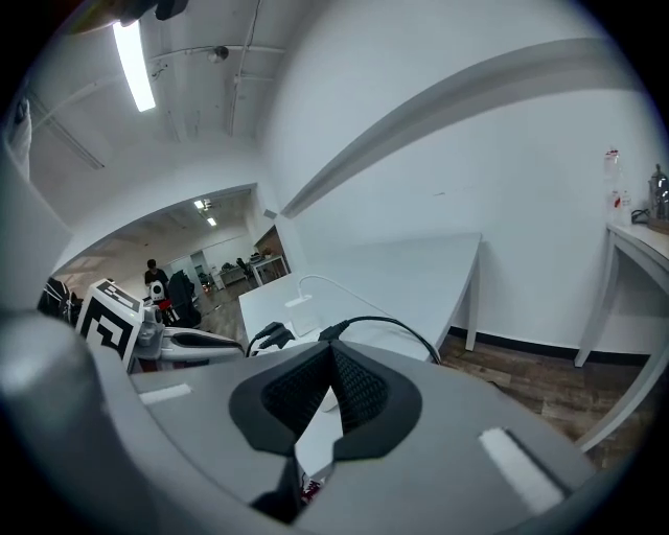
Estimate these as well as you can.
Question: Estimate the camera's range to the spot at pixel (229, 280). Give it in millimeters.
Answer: 5306 millimeters.

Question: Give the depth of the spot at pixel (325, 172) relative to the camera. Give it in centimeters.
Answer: 138.6 centimeters.

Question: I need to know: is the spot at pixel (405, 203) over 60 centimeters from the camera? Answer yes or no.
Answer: Yes.

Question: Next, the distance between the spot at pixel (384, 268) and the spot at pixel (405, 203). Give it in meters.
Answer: 0.605 meters.

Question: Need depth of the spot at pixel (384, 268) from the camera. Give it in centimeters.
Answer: 63.1 centimeters.

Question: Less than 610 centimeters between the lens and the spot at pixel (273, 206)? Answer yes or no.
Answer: Yes.

